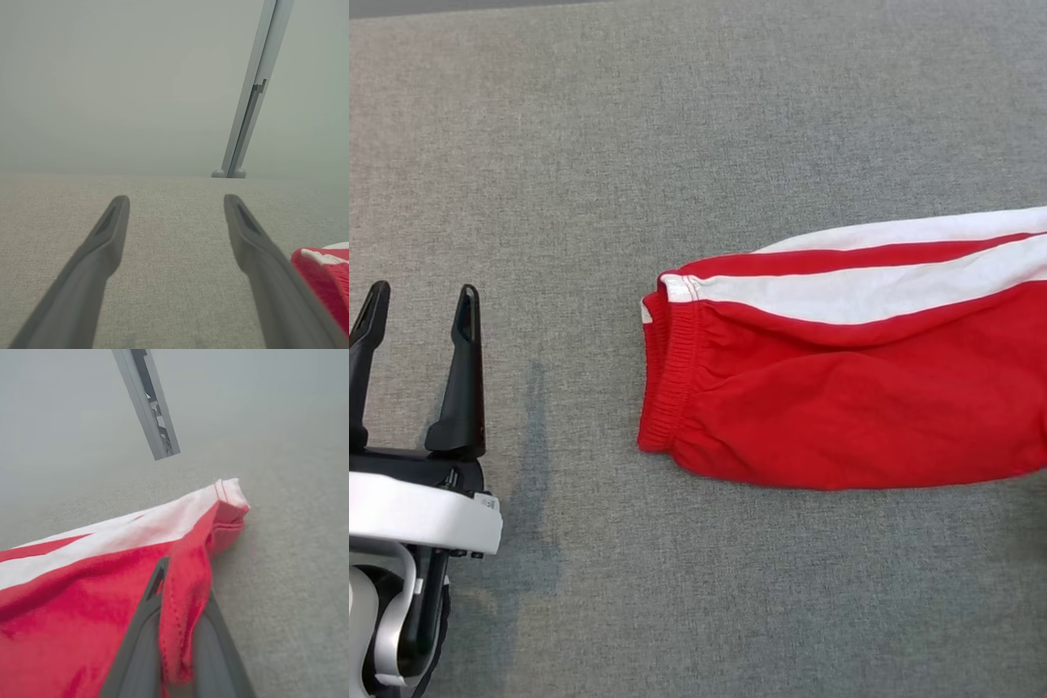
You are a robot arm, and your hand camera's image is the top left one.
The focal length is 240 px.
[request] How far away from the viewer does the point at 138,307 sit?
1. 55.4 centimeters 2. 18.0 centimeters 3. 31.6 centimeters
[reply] 2
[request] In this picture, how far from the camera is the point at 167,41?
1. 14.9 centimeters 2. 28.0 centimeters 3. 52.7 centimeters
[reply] 3
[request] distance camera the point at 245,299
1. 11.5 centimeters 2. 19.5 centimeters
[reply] 2
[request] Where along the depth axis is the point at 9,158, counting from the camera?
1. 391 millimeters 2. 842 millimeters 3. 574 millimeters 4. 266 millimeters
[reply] 3
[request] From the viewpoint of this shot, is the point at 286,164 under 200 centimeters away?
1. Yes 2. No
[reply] 1
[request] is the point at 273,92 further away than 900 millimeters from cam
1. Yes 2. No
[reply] 2
